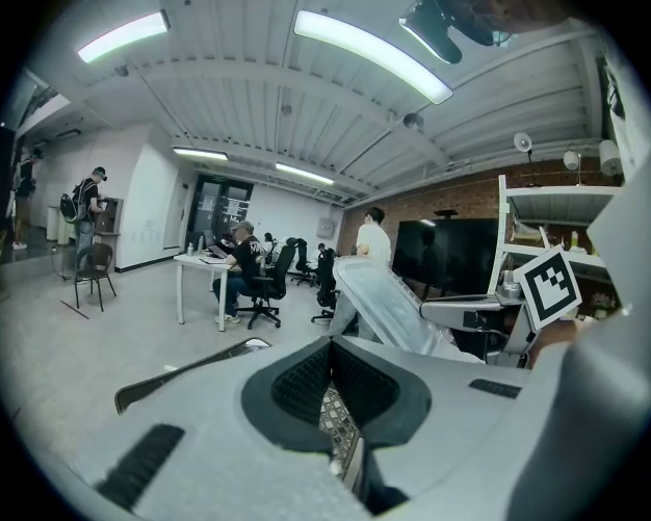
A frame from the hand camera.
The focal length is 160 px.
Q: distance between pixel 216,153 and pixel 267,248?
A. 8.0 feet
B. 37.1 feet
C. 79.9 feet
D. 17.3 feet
A
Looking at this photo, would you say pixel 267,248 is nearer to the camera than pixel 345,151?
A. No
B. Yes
A
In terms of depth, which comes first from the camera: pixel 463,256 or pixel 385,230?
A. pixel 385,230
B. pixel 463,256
B
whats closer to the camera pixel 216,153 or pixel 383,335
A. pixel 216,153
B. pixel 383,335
B
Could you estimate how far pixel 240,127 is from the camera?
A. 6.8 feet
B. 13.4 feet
A
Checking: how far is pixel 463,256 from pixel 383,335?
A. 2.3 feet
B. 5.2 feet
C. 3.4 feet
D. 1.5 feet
B
